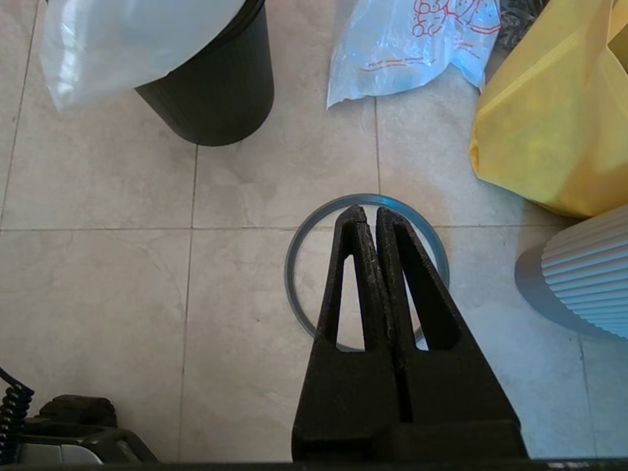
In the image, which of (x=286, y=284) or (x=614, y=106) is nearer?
(x=614, y=106)

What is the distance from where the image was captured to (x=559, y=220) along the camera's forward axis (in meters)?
0.658

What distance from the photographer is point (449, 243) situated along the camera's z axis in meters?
0.659

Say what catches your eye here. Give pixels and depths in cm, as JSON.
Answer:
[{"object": "full trash bag", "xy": [411, 46], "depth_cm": 65.4}]

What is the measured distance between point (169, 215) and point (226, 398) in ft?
0.977

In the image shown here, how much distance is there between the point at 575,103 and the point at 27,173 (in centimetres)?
81.7

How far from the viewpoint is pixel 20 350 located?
0.657 meters

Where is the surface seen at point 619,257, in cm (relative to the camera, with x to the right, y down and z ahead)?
(30.7, 2.2, 40.0)

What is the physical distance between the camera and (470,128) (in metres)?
0.699

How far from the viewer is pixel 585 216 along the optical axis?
0.540 metres

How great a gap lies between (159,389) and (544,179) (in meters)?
0.628

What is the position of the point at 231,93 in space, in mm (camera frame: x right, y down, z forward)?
(-108, -188, 564)

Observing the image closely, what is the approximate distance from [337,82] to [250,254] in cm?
30.8

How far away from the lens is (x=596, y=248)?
0.433 meters

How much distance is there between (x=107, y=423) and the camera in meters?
0.582

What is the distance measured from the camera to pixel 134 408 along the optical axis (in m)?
0.630

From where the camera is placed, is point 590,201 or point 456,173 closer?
point 590,201

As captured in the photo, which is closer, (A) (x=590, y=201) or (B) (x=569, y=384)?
(A) (x=590, y=201)
